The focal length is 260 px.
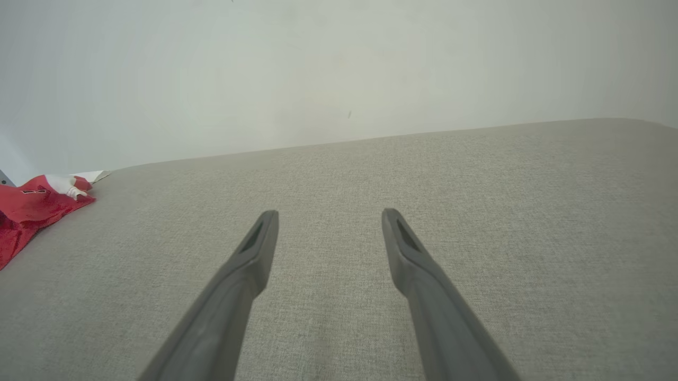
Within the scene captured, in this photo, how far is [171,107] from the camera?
2.078 ft

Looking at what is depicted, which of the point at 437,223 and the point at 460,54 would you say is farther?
the point at 460,54

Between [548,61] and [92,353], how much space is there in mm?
724

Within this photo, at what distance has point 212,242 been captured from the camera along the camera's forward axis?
0.26 metres

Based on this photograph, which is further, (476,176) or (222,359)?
(476,176)

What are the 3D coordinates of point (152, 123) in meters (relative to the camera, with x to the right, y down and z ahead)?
(-0.491, -0.231, 0.669)

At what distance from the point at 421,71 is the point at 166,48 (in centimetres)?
55.3

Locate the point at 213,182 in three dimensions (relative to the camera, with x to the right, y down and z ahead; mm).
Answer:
(-179, -39, 368)

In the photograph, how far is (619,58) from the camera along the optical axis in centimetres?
41.2

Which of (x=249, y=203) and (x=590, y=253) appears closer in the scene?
(x=590, y=253)

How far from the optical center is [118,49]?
57.2 centimetres

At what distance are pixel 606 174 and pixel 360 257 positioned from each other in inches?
10.04

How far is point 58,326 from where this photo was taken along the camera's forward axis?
0.21 meters

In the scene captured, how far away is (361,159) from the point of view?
350 millimetres

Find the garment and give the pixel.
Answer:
(27, 212)

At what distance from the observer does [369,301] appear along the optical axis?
178mm

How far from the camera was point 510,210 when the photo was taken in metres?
0.22

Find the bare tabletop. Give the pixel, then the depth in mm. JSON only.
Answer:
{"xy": [530, 212], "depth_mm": 213}

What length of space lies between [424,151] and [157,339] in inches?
13.30
